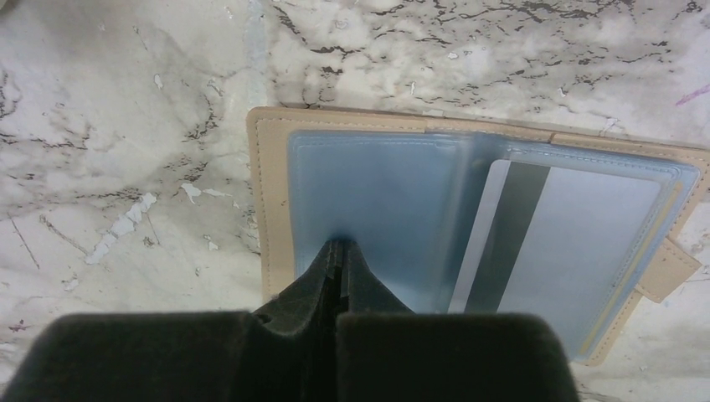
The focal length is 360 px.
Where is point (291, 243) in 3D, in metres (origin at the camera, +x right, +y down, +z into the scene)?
(-0.028, 0.017, 0.154)

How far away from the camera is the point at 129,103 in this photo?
0.441 ft

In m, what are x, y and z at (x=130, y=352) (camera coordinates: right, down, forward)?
(-0.020, 0.013, 0.031)

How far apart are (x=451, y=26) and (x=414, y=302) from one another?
4.32 inches

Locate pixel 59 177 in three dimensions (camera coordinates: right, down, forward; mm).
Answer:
(-127, -11, 153)

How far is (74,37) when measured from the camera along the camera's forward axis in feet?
0.410

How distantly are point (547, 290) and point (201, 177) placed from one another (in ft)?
0.491

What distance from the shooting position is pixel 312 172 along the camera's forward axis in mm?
138

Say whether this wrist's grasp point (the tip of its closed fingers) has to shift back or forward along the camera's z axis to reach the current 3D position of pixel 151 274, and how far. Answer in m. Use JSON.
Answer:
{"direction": "forward", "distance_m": 0.025}

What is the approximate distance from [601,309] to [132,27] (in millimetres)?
212

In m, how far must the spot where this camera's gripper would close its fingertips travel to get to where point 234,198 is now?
0.050

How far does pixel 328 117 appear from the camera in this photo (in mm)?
129

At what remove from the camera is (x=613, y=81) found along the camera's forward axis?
0.379 ft

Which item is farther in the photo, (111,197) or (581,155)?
(111,197)

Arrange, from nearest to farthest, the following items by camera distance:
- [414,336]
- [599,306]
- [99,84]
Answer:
[414,336], [99,84], [599,306]

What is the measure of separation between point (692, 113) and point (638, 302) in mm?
82

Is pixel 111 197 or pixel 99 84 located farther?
pixel 111 197

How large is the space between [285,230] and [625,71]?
13.2cm

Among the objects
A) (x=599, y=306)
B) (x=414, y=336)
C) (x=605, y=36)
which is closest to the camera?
(x=414, y=336)

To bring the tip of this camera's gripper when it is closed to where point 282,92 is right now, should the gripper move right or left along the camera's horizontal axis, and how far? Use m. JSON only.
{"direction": "left", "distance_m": 0.021}

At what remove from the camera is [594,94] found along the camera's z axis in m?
0.118

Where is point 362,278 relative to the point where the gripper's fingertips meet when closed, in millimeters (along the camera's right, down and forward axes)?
(7, 2, -50)

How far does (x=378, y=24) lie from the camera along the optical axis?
11.4 cm

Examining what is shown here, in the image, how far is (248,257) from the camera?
16.4 cm

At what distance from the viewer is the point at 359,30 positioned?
0.116 m

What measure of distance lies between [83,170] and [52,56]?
0.045 meters

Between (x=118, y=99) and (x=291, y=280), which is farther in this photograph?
(x=291, y=280)
